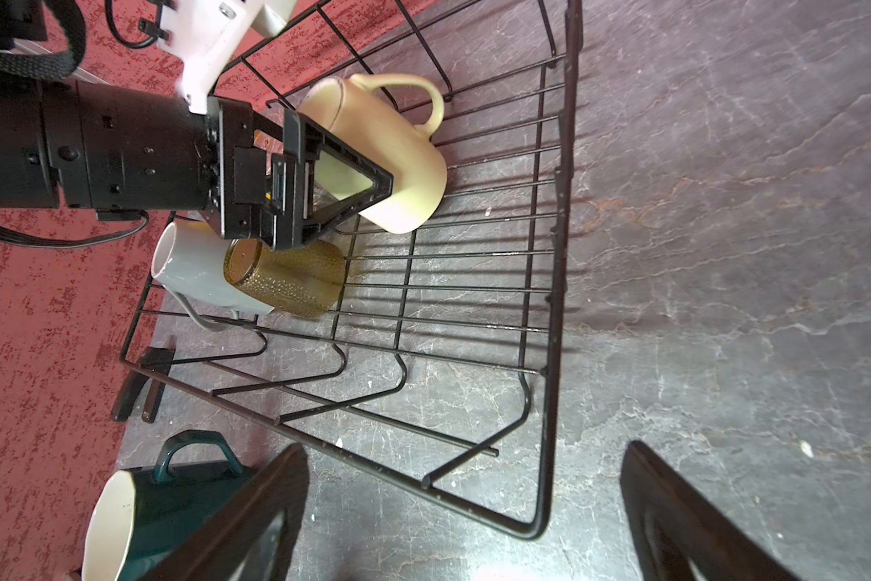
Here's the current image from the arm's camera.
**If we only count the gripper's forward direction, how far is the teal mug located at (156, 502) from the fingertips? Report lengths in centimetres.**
about 10.3 cm

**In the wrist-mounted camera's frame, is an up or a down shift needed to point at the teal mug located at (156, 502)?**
down

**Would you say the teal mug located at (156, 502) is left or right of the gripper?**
left

